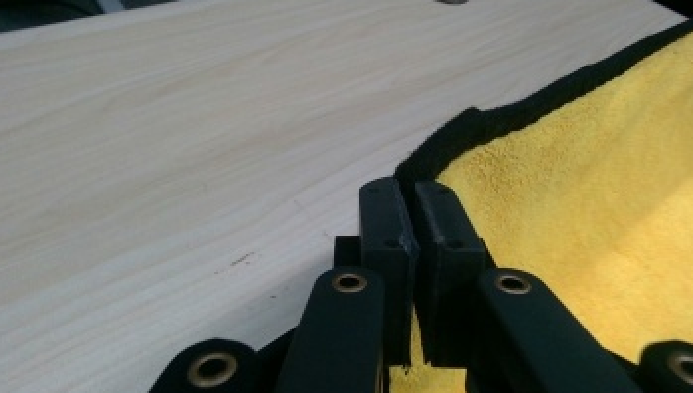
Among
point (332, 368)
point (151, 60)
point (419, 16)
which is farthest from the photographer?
point (419, 16)

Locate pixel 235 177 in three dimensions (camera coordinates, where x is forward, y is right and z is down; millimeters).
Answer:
(252, -64, -11)

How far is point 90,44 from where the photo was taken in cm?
32.1

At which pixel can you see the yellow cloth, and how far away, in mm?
(640, 205), 263 mm

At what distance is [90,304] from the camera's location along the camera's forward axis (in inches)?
7.75

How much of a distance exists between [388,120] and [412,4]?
7.26 inches

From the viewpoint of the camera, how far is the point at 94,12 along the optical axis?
5.208 feet

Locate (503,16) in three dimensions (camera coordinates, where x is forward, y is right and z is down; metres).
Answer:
(0.425, 0.160, -0.183)

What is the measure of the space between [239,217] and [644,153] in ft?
0.82

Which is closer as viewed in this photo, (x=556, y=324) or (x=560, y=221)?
(x=556, y=324)

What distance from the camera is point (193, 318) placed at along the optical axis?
19.7cm

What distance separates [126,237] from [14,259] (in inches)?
1.85

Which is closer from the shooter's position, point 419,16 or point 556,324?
point 556,324

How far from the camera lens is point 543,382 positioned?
0.05 metres

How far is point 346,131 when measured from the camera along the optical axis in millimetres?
289

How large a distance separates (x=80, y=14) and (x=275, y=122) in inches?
66.64

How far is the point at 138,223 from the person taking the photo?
226 mm

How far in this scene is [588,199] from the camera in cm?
23.9
